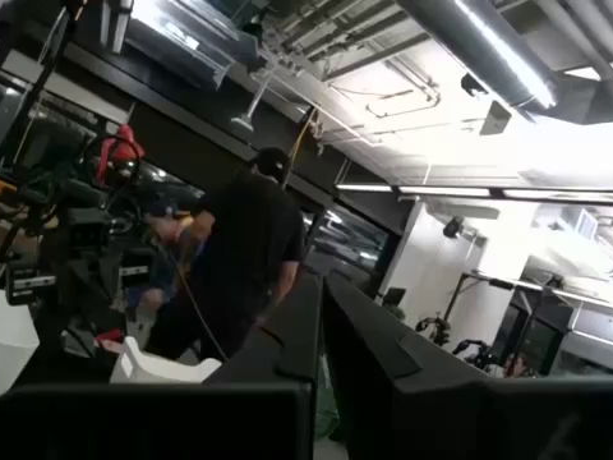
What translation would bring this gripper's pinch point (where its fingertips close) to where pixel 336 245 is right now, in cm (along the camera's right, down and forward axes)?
(34.4, 17.2, 488.4)

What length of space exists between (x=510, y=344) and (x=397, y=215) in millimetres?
1872

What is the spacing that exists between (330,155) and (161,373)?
14.971 ft

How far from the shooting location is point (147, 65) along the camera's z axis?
4.17 meters

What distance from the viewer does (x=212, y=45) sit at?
3.67 metres

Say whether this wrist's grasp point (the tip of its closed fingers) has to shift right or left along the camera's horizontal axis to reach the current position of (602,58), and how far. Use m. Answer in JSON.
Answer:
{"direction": "right", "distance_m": 1.532}

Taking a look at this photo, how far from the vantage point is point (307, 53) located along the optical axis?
3.59m

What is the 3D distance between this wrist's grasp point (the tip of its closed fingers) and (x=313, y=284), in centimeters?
1.3

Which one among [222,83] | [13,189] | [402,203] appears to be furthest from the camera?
[402,203]

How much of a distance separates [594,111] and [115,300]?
8.563 ft

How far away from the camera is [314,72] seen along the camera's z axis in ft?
12.66

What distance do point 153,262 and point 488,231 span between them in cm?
478.0

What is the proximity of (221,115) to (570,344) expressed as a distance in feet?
14.84

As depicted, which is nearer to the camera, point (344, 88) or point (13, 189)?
point (13, 189)

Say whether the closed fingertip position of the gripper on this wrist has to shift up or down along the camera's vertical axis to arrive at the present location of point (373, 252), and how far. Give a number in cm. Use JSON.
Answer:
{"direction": "down", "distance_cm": 25.2}

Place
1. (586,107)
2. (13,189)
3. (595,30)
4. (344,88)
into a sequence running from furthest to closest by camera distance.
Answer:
(344,88)
(586,107)
(595,30)
(13,189)

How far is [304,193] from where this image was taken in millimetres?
4896

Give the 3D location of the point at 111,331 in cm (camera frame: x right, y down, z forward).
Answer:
(-34.2, 17.8, 71.4)

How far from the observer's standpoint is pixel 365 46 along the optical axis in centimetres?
330.2

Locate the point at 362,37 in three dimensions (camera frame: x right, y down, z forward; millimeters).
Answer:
(419, -1462, 3170)

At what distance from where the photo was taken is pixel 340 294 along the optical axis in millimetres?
93

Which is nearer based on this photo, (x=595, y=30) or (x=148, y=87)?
(x=595, y=30)

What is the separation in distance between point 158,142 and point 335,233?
87.63 inches

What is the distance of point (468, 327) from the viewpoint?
15.084 ft

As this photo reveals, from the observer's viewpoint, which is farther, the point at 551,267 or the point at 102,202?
the point at 551,267

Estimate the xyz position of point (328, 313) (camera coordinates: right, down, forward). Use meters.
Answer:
(0.005, 0.018, 0.092)

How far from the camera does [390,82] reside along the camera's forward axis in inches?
140.81
